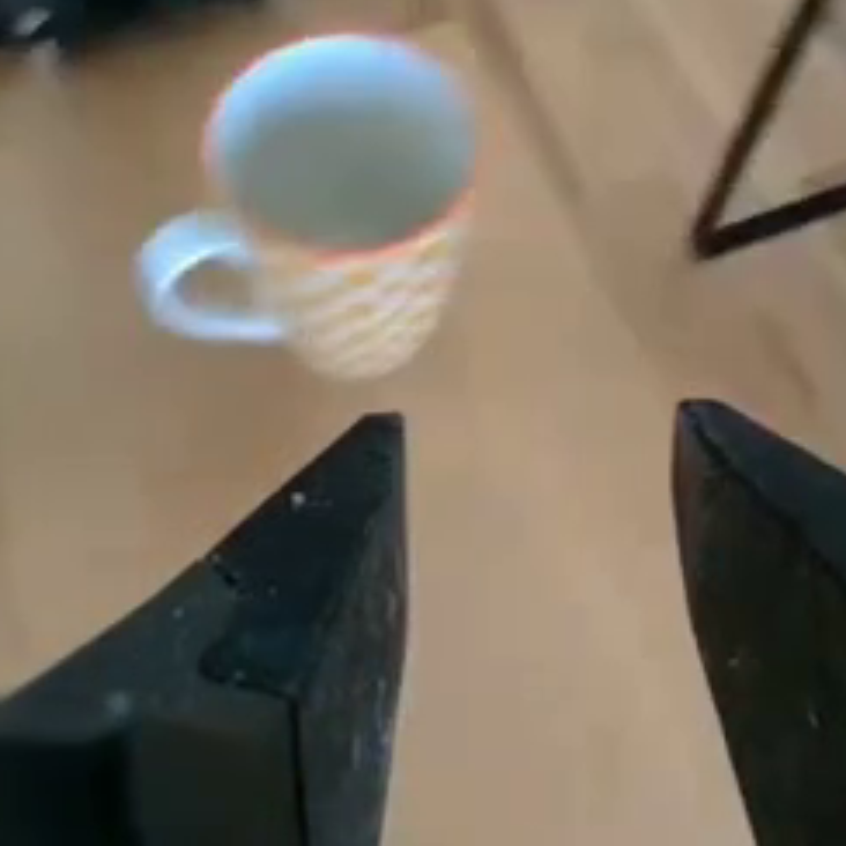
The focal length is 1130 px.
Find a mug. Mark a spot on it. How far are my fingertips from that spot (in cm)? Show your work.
Where the fingertips would meet: pixel (524, 477), depth: about 10.9 cm
Mug: pixel (338, 133), depth: about 36.0 cm
Forward = object depth - fingertip depth = 36.0 - 10.9 = 25.1 cm
Right of the fingertips: about -3.5 cm
Down from the fingertips: about -6.7 cm
Straight-line distance = sqrt(forward^2 + right^2 + down^2) = sqrt(25.1^2 + (-3.5)^2 + (-6.7)^2) = 26.2 cm
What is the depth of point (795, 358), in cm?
42.2
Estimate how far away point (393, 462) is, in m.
0.092
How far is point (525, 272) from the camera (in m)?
0.438
